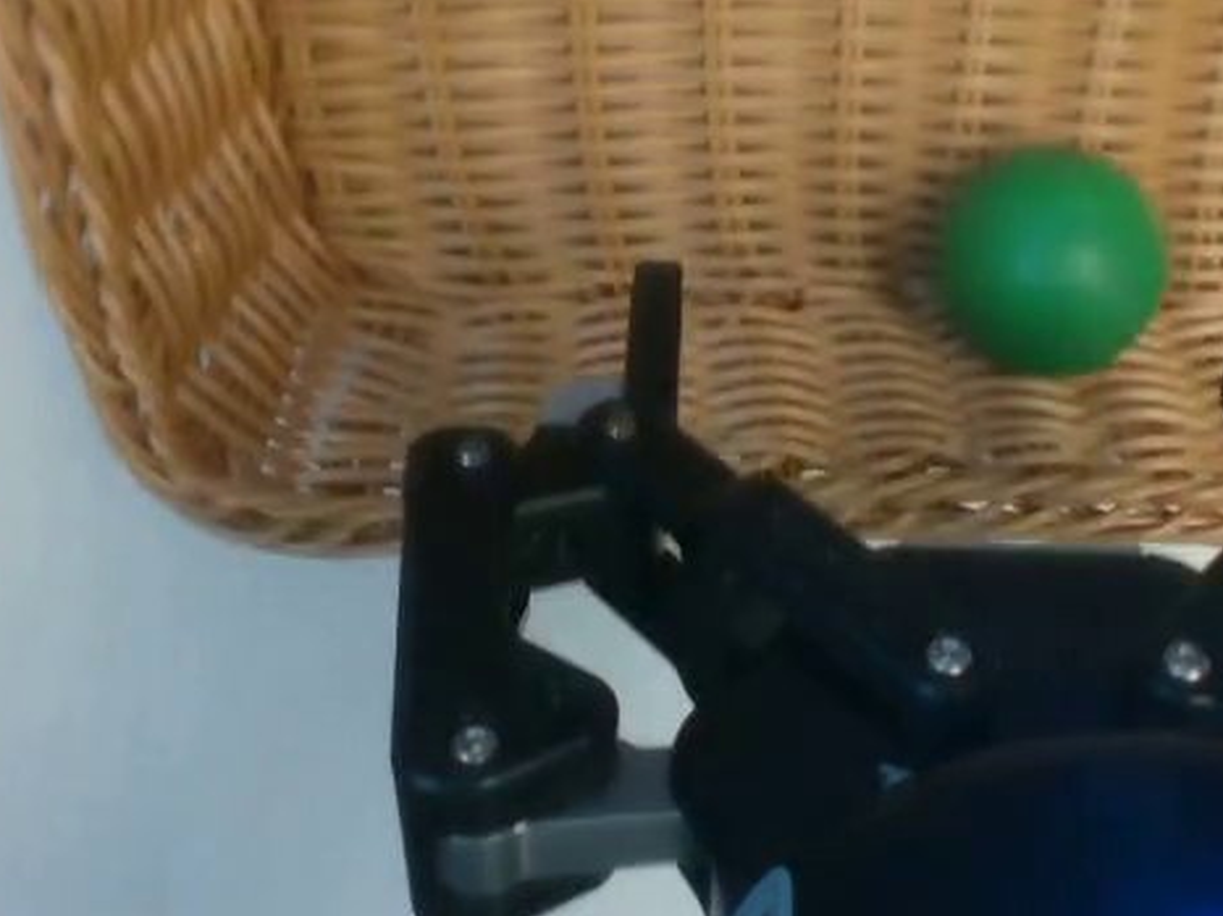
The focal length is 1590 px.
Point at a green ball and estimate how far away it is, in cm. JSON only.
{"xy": [1056, 263], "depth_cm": 30.5}
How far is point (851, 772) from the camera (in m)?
0.136
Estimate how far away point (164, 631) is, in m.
0.381
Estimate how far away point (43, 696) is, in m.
0.389
